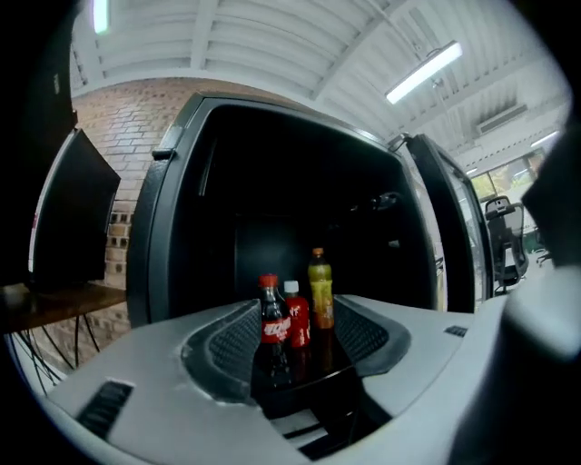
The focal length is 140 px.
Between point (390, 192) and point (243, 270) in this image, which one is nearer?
point (390, 192)

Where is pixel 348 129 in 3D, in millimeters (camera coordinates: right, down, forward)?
(85, -154, 173)

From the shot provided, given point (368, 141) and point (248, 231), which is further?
point (248, 231)

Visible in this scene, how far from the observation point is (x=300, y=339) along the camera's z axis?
0.232m

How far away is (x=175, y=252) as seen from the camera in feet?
0.255

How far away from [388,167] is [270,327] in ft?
1.095

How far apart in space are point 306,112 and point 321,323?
0.426 meters

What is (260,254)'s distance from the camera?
15.39 inches

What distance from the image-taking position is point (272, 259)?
399 millimetres

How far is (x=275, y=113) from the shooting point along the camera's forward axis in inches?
5.44

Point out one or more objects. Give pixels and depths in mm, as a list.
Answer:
- open fridge (172, 227): 75 mm
- soda bottle (273, 326): 165 mm
- red bottle (297, 318): 244 mm
- yellow bottle (320, 289): 322 mm

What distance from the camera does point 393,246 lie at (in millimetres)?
225

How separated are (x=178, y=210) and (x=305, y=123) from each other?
0.175 meters

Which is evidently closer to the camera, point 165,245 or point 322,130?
point 165,245

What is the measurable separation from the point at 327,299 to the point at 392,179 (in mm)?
307

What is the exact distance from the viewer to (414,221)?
191 mm

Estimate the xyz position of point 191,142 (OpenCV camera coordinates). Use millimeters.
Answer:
(-88, -77, 91)

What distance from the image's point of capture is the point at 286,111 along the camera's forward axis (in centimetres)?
14.0
